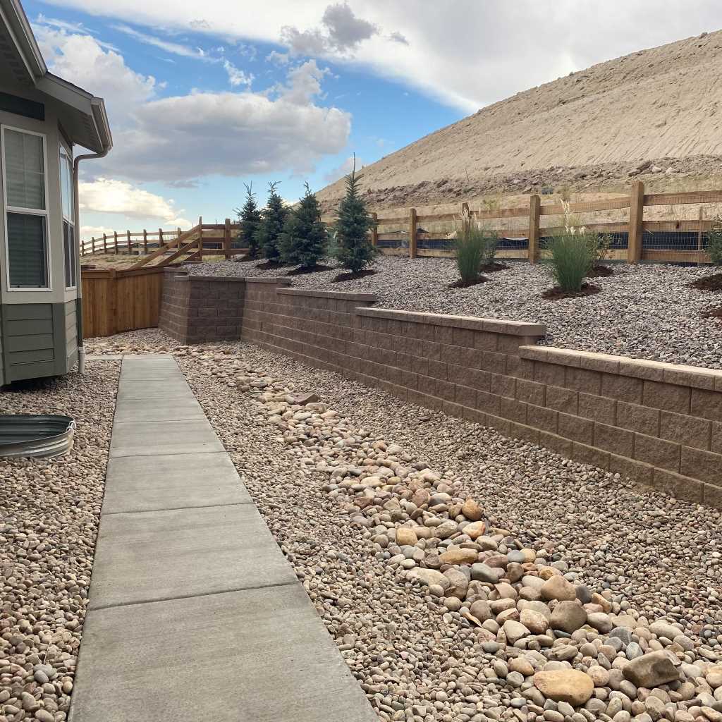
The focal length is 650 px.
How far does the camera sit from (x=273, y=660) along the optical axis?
2.63 m

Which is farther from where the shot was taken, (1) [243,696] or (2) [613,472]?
(2) [613,472]

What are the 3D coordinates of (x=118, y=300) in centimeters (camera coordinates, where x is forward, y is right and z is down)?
(1560, -584, -145)

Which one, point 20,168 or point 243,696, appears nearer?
point 243,696

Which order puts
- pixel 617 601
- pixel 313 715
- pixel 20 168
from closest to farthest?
pixel 313 715
pixel 617 601
pixel 20 168

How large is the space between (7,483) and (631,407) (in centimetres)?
442

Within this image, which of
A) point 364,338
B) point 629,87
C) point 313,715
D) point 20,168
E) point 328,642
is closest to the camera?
point 313,715

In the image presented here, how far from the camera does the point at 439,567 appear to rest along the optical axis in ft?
12.8

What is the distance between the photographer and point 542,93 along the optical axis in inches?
2082

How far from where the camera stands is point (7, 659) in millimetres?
2574

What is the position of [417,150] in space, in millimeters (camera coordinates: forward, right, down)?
(55094, 4763, -17882)

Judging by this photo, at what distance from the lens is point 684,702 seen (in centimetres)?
272

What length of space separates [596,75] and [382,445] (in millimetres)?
53317

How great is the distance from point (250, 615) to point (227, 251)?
18.0 metres

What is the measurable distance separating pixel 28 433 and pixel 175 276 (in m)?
10.1

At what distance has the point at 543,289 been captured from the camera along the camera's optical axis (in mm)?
8211

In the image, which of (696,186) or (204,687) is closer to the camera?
(204,687)

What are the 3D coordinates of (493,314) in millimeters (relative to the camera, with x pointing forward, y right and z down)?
(7188, 1465, -520)

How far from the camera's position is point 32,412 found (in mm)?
6527

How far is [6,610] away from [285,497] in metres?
2.09

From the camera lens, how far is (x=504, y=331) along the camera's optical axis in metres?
6.04

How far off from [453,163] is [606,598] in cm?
4354

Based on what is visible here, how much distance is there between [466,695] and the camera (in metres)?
2.63
